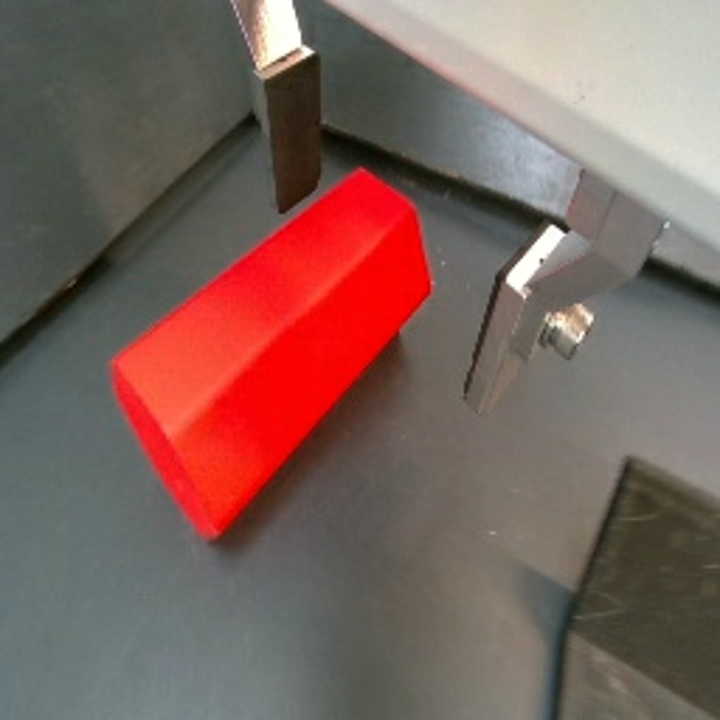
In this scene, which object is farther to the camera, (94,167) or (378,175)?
(378,175)

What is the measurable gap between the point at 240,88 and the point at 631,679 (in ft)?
0.873

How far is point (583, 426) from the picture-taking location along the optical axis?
16.9 cm

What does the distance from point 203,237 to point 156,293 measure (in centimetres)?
3.4

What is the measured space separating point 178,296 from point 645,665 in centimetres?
18.9

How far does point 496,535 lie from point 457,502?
15 millimetres

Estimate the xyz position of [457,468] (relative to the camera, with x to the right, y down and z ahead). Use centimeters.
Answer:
(3.7, 2.8, 15.6)

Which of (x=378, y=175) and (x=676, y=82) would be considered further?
(x=378, y=175)

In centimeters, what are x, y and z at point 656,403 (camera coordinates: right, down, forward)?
(12.3, 1.2, 17.6)

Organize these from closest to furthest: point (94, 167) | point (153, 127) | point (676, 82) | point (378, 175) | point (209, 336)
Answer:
1. point (676, 82)
2. point (209, 336)
3. point (94, 167)
4. point (153, 127)
5. point (378, 175)

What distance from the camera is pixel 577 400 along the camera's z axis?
17.4 centimetres

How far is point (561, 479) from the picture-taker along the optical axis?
15.6cm

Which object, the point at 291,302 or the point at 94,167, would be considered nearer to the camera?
the point at 291,302

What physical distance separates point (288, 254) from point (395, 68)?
146mm

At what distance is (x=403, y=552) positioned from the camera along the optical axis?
5.49 inches

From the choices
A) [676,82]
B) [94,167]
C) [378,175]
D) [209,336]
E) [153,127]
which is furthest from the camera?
[378,175]

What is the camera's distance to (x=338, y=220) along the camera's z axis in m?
0.148

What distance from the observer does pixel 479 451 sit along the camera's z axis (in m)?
0.160

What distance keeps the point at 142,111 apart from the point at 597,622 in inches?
9.37

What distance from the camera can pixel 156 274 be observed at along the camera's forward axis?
19.5cm

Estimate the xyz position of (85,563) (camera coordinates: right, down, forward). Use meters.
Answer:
(-0.080, 0.045, 0.132)

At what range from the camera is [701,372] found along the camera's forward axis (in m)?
0.186

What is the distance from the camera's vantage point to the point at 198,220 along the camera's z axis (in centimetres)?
21.6
